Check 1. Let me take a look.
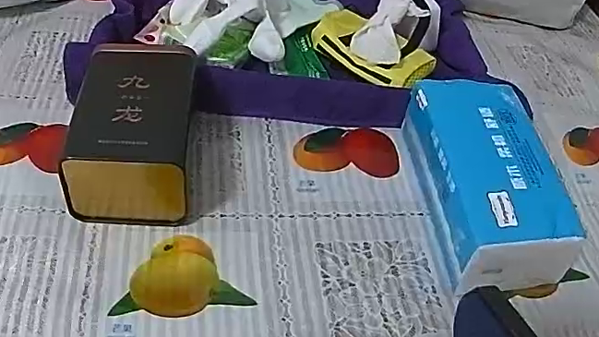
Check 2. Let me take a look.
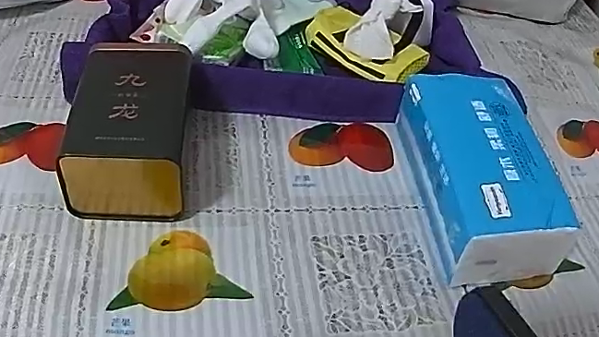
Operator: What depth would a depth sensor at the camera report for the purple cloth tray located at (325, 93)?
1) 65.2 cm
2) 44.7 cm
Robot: 2
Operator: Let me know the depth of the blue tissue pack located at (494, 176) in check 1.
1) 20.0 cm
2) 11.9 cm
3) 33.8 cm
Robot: 3
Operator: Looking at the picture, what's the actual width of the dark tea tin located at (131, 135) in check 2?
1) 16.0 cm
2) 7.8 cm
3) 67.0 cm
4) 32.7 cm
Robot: 2
